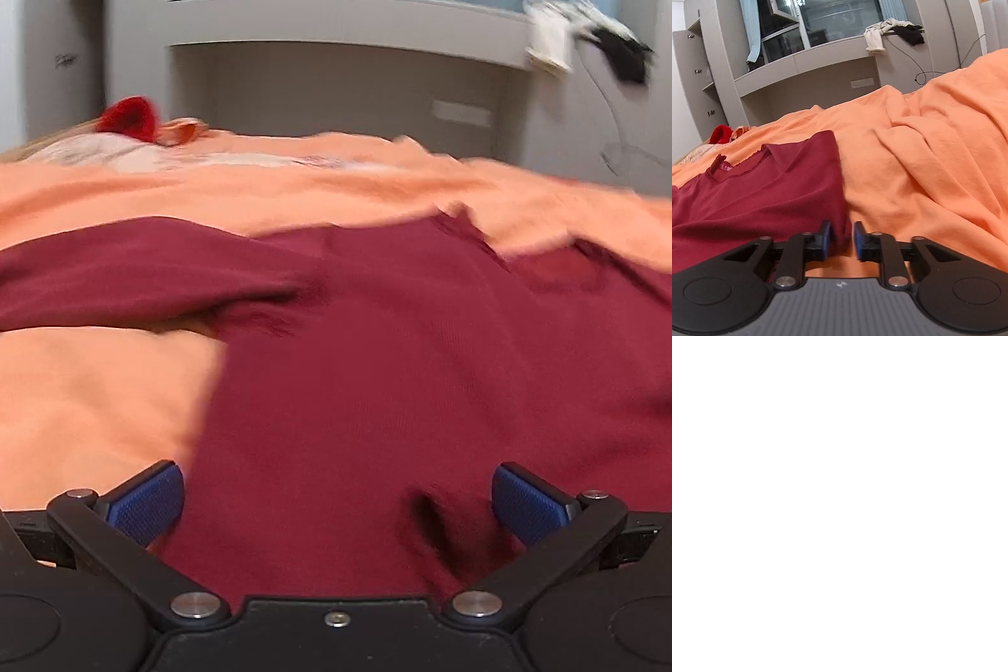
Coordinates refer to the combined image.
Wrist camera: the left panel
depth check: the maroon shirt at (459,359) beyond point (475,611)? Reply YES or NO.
YES
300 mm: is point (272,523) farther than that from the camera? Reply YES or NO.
NO
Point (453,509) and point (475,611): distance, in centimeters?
11.6
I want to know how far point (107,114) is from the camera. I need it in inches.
40.9
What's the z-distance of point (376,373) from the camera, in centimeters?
24.9
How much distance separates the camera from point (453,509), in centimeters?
16.9
